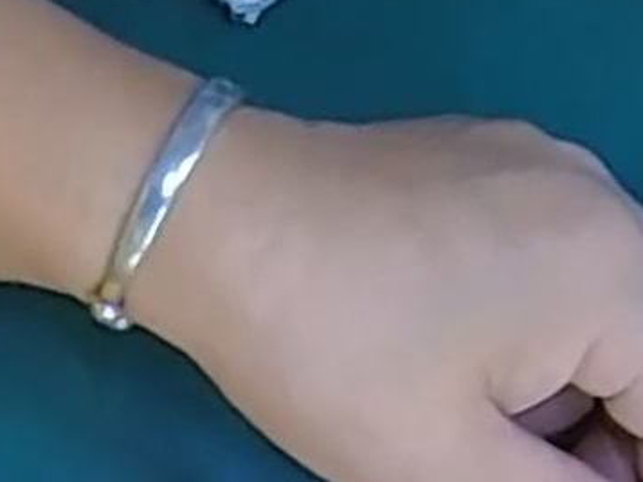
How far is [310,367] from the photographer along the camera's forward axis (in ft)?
0.736

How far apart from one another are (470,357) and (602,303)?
0.90 inches

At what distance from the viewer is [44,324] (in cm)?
27.4

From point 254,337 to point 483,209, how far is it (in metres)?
0.044

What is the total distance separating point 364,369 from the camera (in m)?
0.223

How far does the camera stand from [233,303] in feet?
0.740

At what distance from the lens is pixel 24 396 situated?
275 mm

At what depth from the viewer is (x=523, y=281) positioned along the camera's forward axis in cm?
22.4

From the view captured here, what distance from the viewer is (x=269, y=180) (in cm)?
23.3

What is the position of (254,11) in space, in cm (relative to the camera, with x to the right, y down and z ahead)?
(-1.5, -5.2, 30.5)

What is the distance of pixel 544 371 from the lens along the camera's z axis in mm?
232

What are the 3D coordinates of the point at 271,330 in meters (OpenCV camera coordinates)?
(-0.008, 0.015, 0.225)

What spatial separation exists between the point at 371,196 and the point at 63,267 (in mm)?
57

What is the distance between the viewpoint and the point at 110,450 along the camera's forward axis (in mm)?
274

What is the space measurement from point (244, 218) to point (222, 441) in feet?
0.208

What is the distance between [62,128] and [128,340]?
0.057 m

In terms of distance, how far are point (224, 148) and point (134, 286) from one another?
0.095ft

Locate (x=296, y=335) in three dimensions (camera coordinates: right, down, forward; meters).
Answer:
(-0.004, 0.015, 0.224)
